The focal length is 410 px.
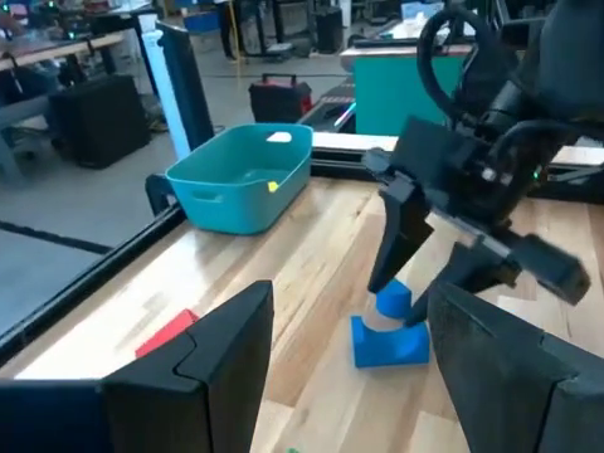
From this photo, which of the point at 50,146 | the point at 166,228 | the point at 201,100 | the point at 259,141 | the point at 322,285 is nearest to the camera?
the point at 322,285

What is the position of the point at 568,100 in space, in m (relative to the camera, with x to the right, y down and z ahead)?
(0.130, -0.062, 0.193)

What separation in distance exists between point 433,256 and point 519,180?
0.648 ft

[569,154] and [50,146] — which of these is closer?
[569,154]

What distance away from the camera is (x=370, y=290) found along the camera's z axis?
0.319 metres

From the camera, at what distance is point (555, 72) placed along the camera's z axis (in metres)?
0.191

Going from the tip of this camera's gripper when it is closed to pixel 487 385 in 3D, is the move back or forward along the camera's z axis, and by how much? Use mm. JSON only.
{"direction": "back", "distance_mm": 33}

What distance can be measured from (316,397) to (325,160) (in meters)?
0.413

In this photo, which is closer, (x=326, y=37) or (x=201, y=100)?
(x=201, y=100)

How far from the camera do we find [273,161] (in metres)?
0.661

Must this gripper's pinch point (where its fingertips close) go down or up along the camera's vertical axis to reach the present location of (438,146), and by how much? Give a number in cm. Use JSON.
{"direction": "up", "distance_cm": 6.6}

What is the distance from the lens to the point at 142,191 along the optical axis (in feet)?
8.989

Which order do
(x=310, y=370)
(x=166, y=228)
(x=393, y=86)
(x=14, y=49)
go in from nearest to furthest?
1. (x=310, y=370)
2. (x=166, y=228)
3. (x=393, y=86)
4. (x=14, y=49)

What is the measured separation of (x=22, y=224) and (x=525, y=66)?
296.5 centimetres

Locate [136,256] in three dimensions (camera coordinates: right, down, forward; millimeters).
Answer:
(-203, 37, 508)

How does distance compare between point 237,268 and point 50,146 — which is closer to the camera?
point 237,268

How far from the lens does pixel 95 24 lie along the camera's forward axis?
11.777ft

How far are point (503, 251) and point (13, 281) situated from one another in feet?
7.835

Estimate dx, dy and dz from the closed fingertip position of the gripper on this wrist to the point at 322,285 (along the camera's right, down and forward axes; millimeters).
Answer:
(7, 41, 315)

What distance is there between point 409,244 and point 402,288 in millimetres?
66

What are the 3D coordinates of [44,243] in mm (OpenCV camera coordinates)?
(-1435, 96, 2320)

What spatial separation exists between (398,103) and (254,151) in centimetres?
99.5

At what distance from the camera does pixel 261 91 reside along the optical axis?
316.6 centimetres

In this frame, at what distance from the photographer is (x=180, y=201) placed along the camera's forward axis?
532mm

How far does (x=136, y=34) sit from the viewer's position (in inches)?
154.77

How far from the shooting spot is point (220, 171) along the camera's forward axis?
0.624m

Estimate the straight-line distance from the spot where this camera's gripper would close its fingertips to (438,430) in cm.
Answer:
22.2
